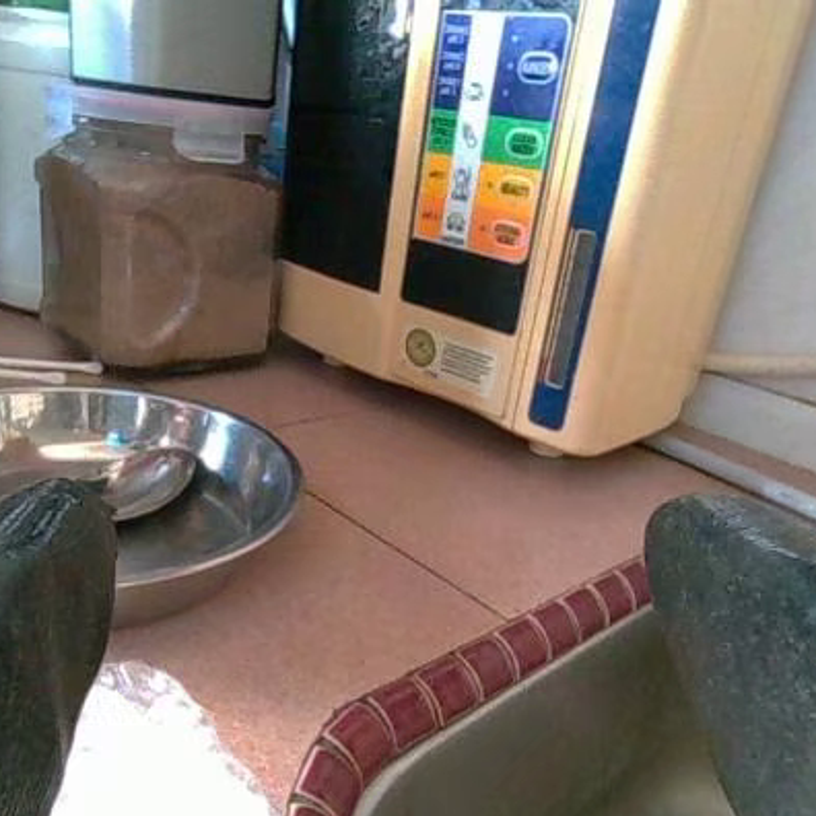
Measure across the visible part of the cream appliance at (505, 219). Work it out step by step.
Actual size ≈ 23.3 cm
Endpoints: (287, 211), (740, 229)
Size in pixels = sqrt((740 - 287)^2 + (229 - 211)^2) = 453 px
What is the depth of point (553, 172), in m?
0.344
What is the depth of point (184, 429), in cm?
33.6
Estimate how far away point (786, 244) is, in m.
0.433
